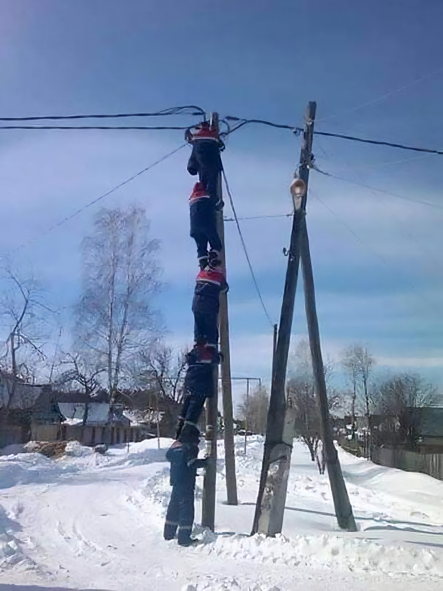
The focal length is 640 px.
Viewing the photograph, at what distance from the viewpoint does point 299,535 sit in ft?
27.4

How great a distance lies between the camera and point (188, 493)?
8.70m

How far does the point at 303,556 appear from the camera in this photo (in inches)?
289

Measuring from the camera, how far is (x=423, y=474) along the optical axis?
1727 cm

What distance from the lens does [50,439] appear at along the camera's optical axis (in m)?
27.1

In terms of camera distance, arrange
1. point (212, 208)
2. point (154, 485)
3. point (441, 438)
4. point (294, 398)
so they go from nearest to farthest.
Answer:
1. point (212, 208)
2. point (294, 398)
3. point (154, 485)
4. point (441, 438)

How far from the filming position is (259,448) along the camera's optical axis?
22.8m

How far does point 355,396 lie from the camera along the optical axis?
2223 centimetres

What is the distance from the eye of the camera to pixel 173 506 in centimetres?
866

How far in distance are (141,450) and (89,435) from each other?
4213 mm

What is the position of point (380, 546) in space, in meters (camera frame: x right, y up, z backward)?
(1.85, -2.94, -7.46)

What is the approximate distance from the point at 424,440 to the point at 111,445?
524 inches

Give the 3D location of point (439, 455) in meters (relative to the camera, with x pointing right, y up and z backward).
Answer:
(6.43, -4.72, -18.80)

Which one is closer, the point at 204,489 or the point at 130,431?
the point at 204,489

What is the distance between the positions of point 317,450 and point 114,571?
10.8m

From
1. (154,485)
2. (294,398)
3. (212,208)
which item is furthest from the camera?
(154,485)

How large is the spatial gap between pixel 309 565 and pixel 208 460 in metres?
2.55

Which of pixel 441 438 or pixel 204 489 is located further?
pixel 441 438

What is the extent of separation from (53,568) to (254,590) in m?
2.31

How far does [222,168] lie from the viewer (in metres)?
9.13

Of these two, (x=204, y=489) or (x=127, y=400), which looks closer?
(x=204, y=489)

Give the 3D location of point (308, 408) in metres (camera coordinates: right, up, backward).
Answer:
(2.09, -2.72, -15.38)

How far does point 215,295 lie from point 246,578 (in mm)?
3769
